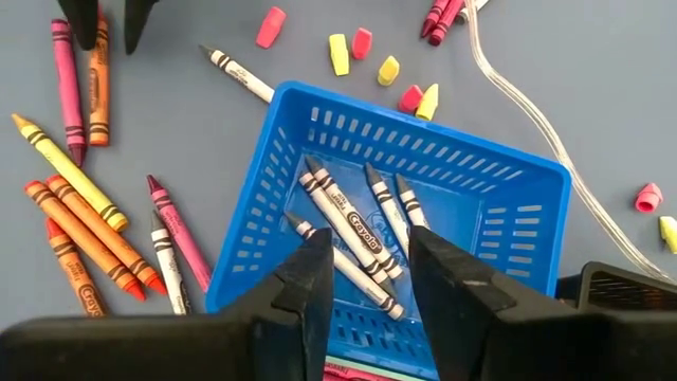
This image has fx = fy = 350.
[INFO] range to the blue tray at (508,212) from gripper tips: 125 millimeters
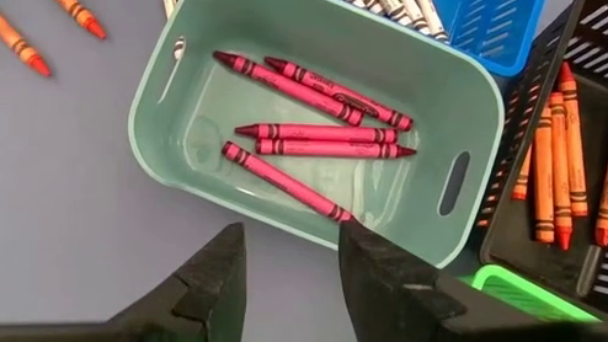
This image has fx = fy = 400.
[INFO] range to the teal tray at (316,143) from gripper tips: 123 millimeters
